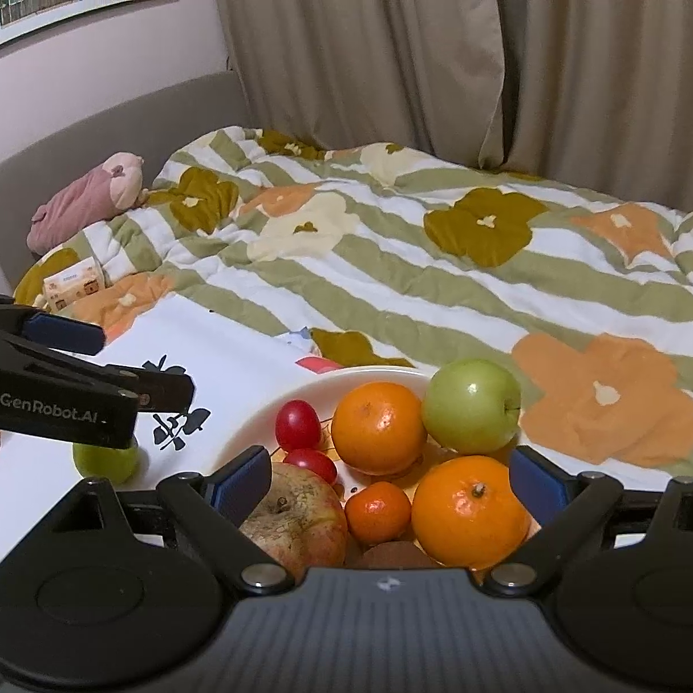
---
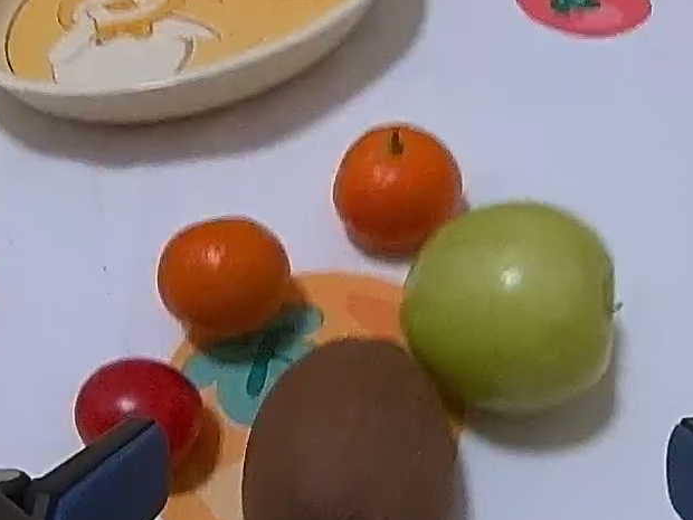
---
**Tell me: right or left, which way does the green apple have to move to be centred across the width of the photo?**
left

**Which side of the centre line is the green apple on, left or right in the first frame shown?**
right

